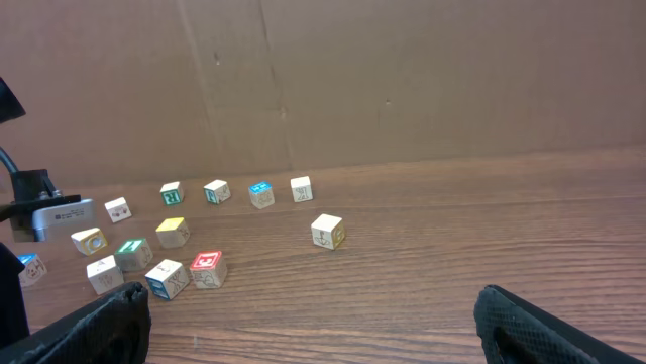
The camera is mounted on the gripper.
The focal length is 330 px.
Is the gripper more to the left than the red-faced cube located at <207, 268> is? Return JSON.
=> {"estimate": false}
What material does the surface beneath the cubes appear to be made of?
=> Wood or a wood-look material
Should the jaws be shifted right to match up with the blue-topped cube located at <262, 196>? Return JSON.
=> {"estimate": false}
Going 50 centimeters along the direction the fingers point: short of the blue-topped cube located at <262, 196> still? Return JSON.
=> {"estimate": false}
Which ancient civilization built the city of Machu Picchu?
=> The Inca civilization
Project the fingertip-to-red-faced cube located at <207, 268> vector onto the approach axis: how long is it? Measure in centimeters. Return JSON.
=> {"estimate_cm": 21.8}
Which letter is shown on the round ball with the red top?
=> The object with the red top is a cube rather than a round ball.
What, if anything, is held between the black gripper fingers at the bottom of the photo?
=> The gripper fingers are not holding anything.
